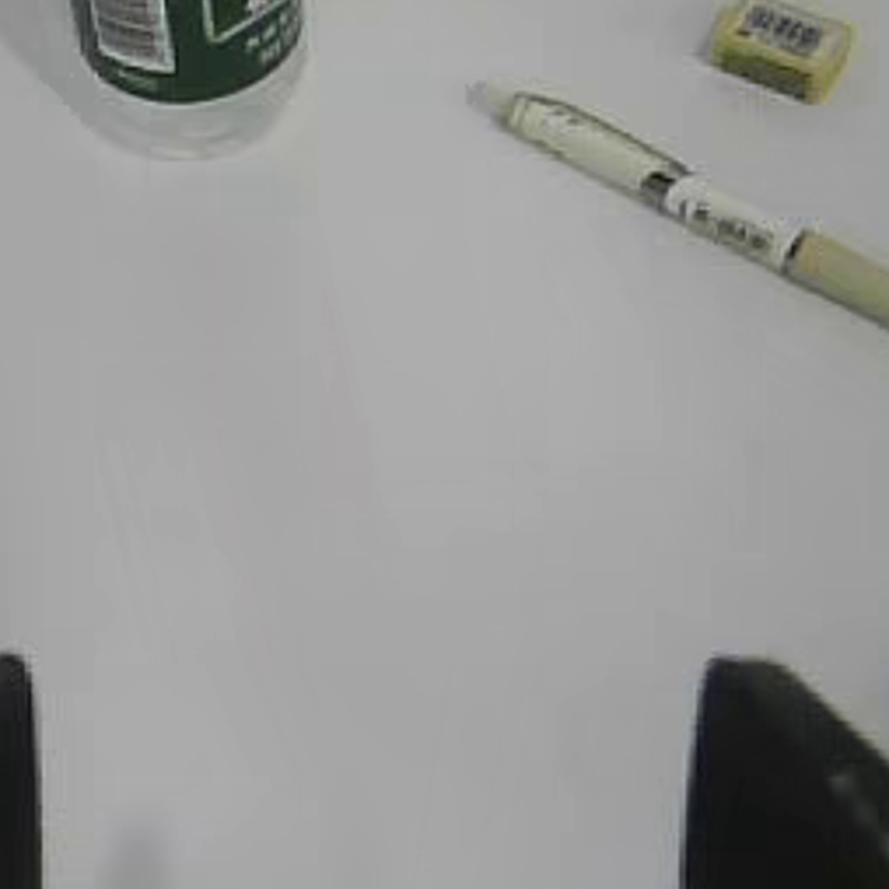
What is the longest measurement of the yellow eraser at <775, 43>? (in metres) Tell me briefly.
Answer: The overall length of the yellow eraser at <775, 43> works out to 0.034 meters.
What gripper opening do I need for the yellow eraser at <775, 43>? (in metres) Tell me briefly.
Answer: Width-wise, the yellow eraser at <775, 43> comes in at 0.023 meters.
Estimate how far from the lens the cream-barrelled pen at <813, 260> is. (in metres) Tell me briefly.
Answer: Seen from the camera, the cream-barrelled pen at <813, 260> lies at a depth of 0.420 meters.
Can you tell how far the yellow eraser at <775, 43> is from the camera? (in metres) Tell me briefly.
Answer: The yellow eraser at <775, 43> appears at a camera distance of 0.456 meters.
